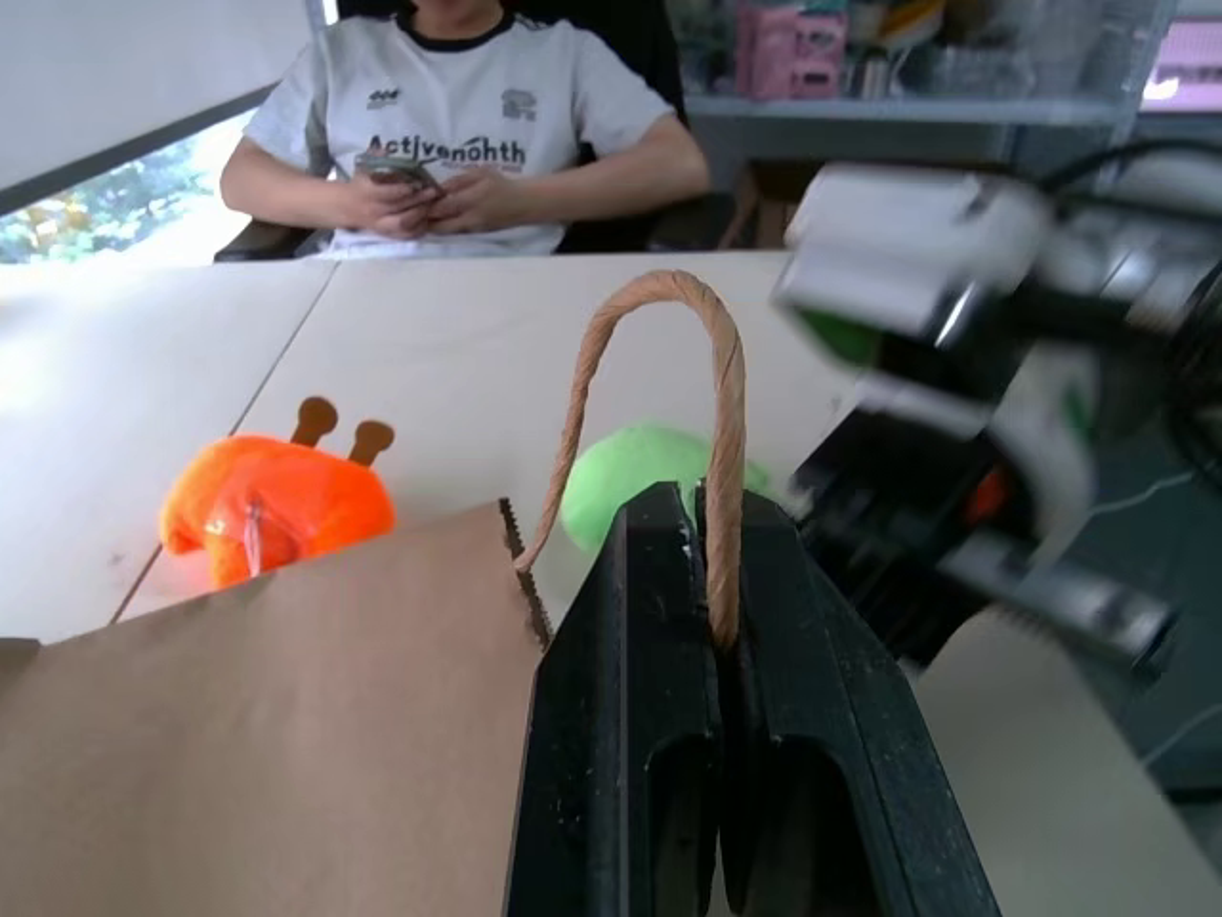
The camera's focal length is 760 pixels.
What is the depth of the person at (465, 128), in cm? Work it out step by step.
Physical size: about 61.3 cm
Opposite edges: (246, 132), (685, 124)
Size in pixels = sqrt((685 - 246)^2 + (132 - 124)^2) = 439 px
Depth = focal length * physical size / size in pixels = 760 * 61.3 / 439 = 106.1 cm
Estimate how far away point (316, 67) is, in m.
1.001
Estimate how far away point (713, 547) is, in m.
0.068
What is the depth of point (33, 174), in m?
0.963
